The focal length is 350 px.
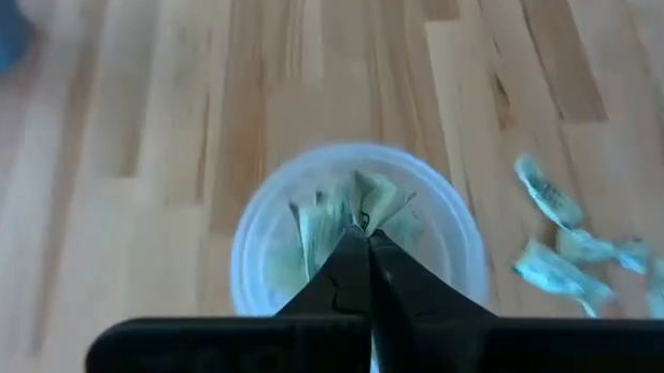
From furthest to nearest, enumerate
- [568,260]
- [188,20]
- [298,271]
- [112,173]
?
[188,20] > [112,173] > [568,260] > [298,271]

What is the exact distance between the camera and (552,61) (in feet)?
0.931

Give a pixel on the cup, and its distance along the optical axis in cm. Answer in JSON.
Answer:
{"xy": [313, 233], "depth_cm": 15.3}

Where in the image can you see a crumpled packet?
(362, 210)

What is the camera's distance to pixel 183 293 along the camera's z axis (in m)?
0.222

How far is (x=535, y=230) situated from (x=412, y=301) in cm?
21.5

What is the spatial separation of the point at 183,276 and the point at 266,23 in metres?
0.211

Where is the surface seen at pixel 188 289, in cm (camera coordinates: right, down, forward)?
(-9.2, 6.6, 22.3)

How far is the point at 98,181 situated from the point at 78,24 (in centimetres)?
14.5

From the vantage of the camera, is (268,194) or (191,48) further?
(191,48)

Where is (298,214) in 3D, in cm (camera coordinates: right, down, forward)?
(-1.5, 1.3, 15.8)

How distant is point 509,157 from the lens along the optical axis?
0.838 feet

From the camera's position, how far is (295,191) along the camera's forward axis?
15.9 centimetres

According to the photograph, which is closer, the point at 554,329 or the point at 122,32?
the point at 554,329

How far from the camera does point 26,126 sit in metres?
0.259

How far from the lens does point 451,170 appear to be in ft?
0.826

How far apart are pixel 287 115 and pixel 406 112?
0.296 feet

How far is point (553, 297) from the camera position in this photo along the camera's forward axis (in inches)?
8.79

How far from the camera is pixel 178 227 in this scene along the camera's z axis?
0.236 m
